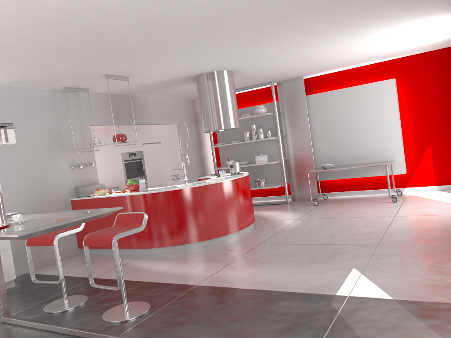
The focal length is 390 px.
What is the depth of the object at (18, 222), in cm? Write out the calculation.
Endpoints: (6, 221), (27, 221)
True size ≈ 14.6 cm
Size in pixels = 27 − 6 = 21 px
Distance = focal length × true size / size in pixels = 390 × 14.6 / 21 = 271.1 cm
